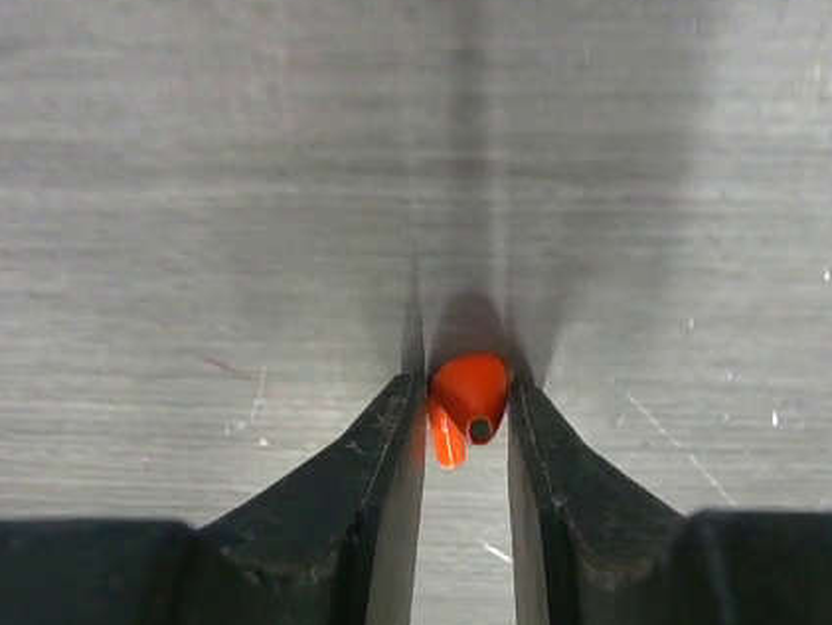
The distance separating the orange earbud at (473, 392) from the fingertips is 9 millimeters.
